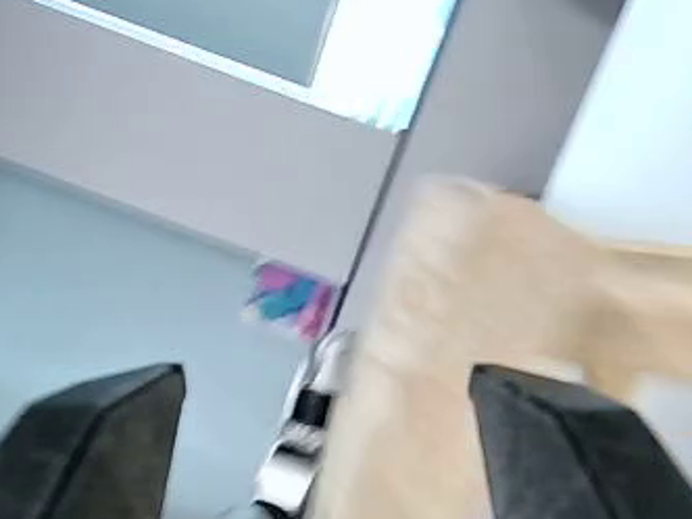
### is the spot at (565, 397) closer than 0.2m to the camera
Yes.

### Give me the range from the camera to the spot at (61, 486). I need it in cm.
5.8cm.

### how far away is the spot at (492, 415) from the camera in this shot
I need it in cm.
9.0cm.

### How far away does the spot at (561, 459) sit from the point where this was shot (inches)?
2.6in.

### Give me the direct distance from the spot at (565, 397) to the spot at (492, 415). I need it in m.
0.017m.

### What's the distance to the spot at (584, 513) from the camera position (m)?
0.062m.

